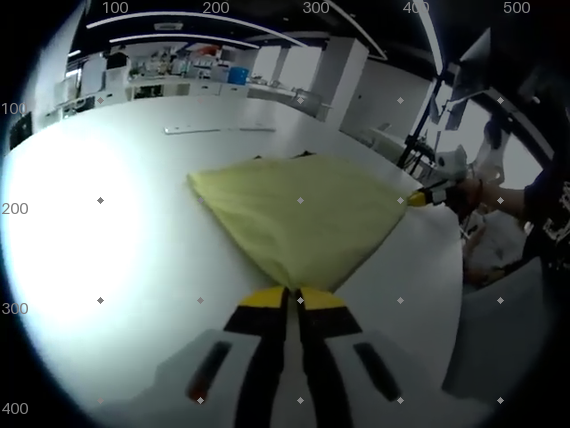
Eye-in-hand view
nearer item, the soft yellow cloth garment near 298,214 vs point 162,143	the soft yellow cloth garment near 298,214
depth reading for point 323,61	363 centimeters
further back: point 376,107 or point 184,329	point 376,107
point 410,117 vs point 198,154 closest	point 198,154
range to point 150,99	55 centimeters
